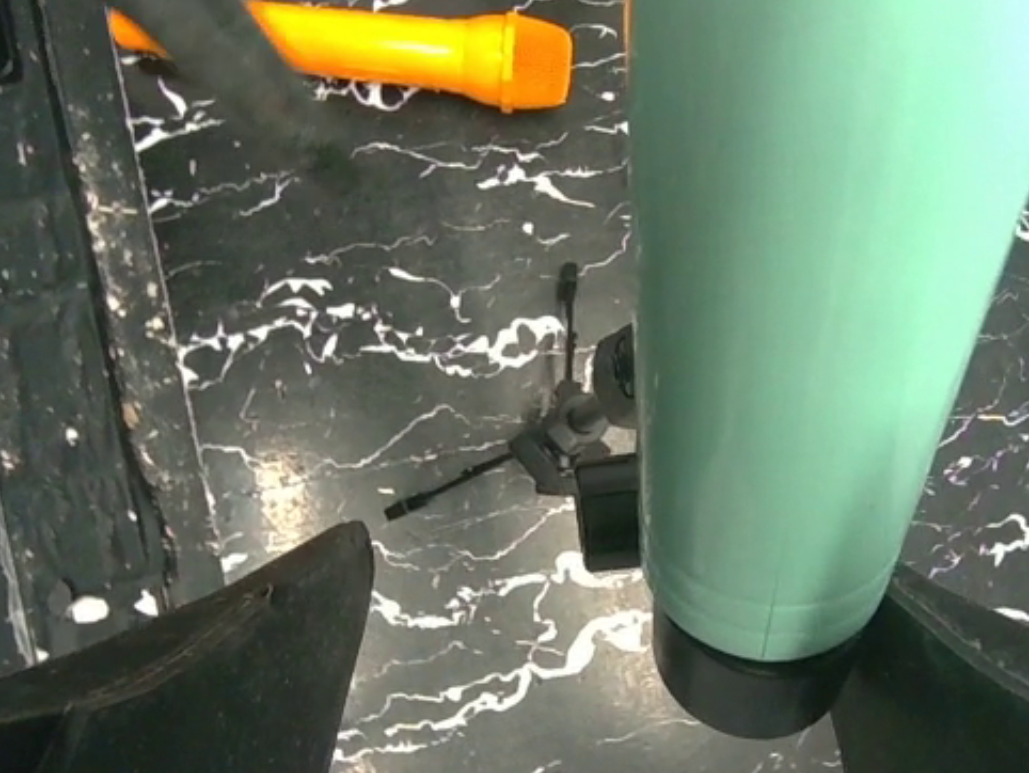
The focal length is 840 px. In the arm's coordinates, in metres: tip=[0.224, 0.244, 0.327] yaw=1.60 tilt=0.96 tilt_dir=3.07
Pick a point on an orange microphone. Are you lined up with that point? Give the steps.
Orange microphone: pixel (511, 60)
Spot straight below the gripper: (586, 544)
Gap right in the image ~ -0.006 m
Gap up in the image ~ 0.233 m
Image right, in the arm's axes = (cos(yaw), sin(yaw)) = (cos(1.60), sin(1.60)) = (-0.029, 1.000)
Image up, in the arm's axes = (-sin(yaw), cos(yaw)) = (-1.000, -0.029)
Move = gap right * image right + gap up * image up = -0.006 * (-0.029, 1.000) + 0.233 * (-1.000, -0.029) = (-0.233, -0.013) m
Goal = tip + move = (0.224, 0.244) + (-0.233, -0.013) = (-0.009, 0.231) m
Distance to move = sqrt((-0.233)**2 + (-0.013)**2) = 0.233 m
Lined up (within 0.02 m)? 0.233 >= 0.02, so no
